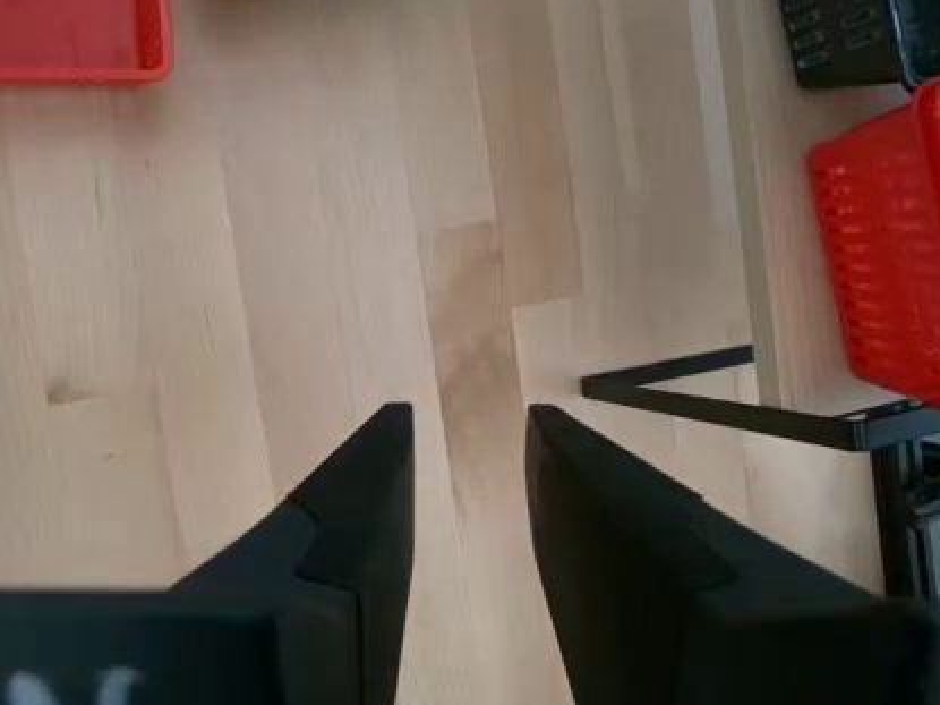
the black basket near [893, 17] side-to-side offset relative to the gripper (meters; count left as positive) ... -0.151
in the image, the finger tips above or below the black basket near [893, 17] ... below
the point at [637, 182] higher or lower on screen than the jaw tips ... higher
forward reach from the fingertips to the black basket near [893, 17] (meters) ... 0.160
